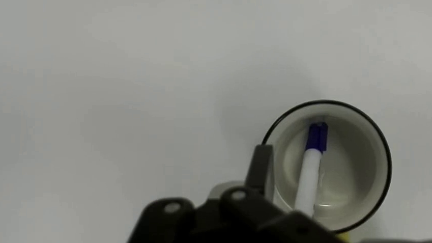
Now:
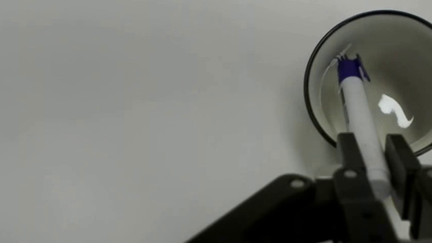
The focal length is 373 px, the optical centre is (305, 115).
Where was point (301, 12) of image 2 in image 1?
[260, 59]
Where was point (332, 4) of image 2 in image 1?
[287, 54]
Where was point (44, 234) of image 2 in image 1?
out of view
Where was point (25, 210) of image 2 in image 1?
out of view
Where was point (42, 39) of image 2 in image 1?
[13, 60]
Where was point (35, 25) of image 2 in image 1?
[6, 46]
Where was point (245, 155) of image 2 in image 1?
[201, 186]
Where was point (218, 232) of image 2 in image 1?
on the gripper
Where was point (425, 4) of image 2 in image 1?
[369, 62]
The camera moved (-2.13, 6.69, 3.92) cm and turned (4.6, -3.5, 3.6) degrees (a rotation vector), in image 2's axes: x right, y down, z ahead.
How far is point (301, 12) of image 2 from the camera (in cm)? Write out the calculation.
Same point in image 1: (260, 59)
Lens distortion: small
Without the rotation = (260, 59) rotated by (-4.6, 3.5, -3.6) degrees = (281, 92)
Disparity in y = 92 - 12 = 80 px
Pixels from centre = 92 - 115 = -23 px
Depth = (focal length * move down - pixels from centre * move ahead) / disparity = (373 * 6.69 - (-23) * 3.92) / 80 = (2495.37 - (-90.16)) / 80 = 2585.53 / 80 = 32.3 cm
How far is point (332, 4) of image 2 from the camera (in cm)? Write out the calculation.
Same point in image 1: (287, 54)
Lens distortion: small
Without the rotation = (287, 54) rotated by (-4.6, 3.5, -3.6) degrees = (307, 85)
Disparity in y = 85 - 4 = 81 px
Pixels from centre = 85 - 115 = -30 px
Depth = (focal length * move down - pixels from centre * move ahead) / disparity = (373 * 6.69 - (-30) * 3.92) / 81 = (2495.37 - (-117.6)) / 81 = 2612.97 / 81 = 32.3 cm
